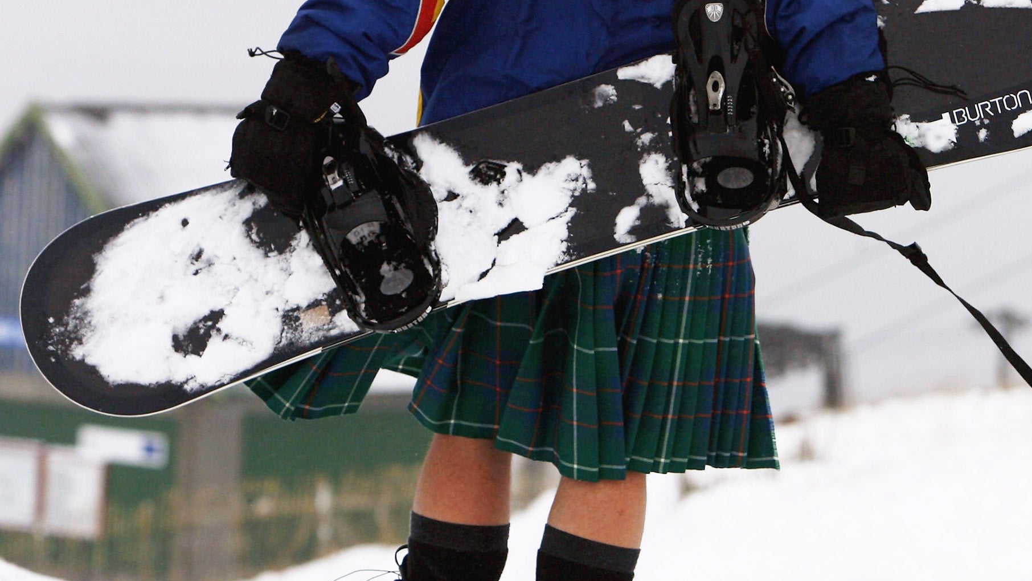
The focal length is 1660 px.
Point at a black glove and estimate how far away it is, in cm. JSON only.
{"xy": [290, 130], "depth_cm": 220.5}
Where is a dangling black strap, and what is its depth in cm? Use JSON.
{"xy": [910, 251], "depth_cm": 240.3}
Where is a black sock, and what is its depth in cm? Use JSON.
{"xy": [584, 572], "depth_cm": 232.8}
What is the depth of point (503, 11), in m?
2.346
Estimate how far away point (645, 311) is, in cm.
235.9
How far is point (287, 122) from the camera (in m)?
2.198
